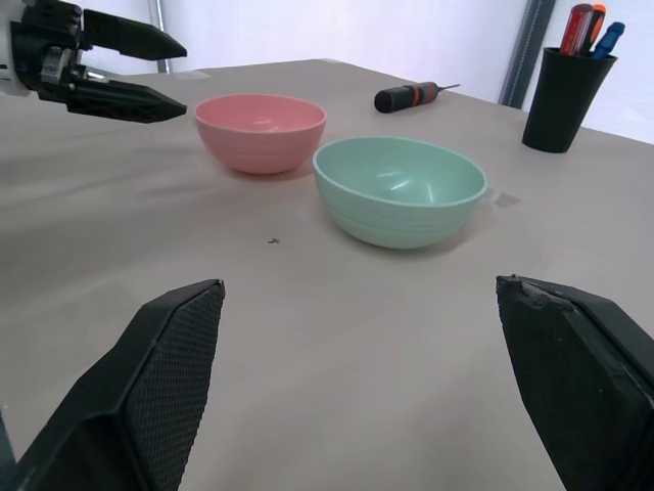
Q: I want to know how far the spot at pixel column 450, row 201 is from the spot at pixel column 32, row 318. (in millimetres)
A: 298 millimetres
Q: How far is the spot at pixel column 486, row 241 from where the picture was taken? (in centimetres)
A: 32.2 centimetres
